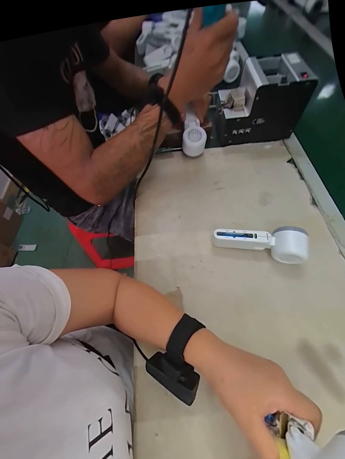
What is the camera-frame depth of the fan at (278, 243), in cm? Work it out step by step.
Edge pixels: (212, 243), (308, 243)
Actual size across the view: about 18.6 cm
Apparent size = 308 - 212 = 96 px
Focal length: about 190 px
Depth = focal length * actual size / apparent size = 190 * 18.6 / 96 = 36.8 cm
